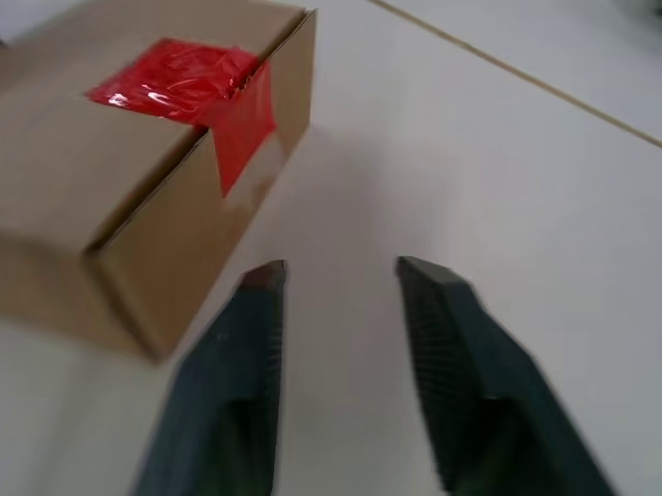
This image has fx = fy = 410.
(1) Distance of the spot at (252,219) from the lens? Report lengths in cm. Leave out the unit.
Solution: 17.0
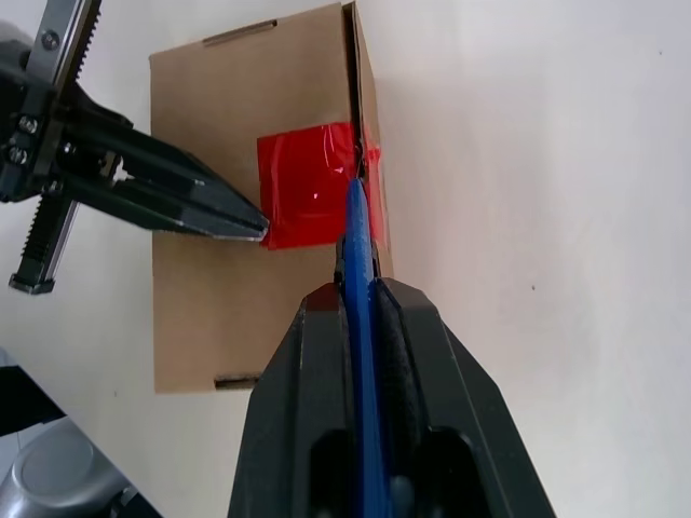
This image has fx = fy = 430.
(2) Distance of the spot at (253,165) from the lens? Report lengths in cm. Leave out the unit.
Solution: 15.7
